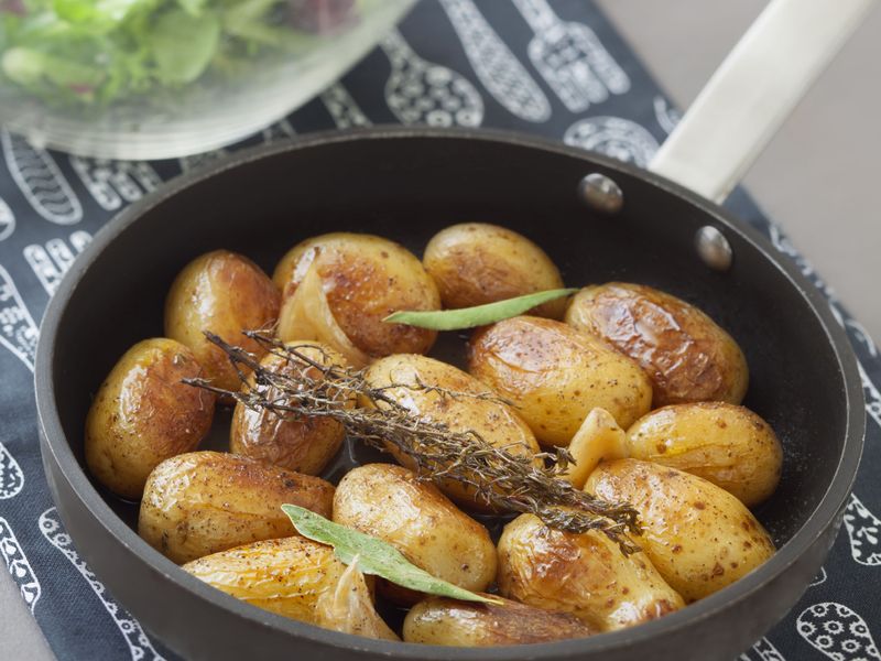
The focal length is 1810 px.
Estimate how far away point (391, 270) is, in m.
0.599
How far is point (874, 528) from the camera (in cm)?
60.8
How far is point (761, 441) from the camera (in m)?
0.560
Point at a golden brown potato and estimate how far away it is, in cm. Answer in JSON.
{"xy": [221, 502], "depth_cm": 51.9}
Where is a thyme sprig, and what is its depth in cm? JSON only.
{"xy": [423, 436], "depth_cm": 51.8}
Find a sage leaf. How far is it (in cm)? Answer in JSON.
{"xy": [374, 555], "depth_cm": 50.0}
